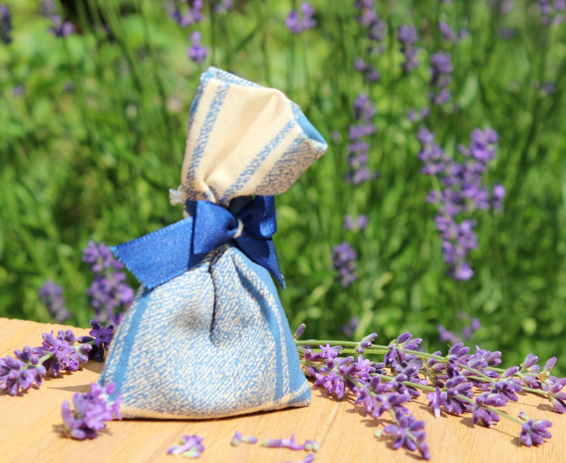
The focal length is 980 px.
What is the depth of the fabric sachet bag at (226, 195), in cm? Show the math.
Opposite edges: (220, 69), (198, 420)
Real size ≈ 13.2 cm
Size in the image = √((220 − 198)² + (420 − 69)²) = 352 px
Depth = focal length × real size ÷ size in the image = 980 × 13.2 ÷ 352 = 36.8 cm
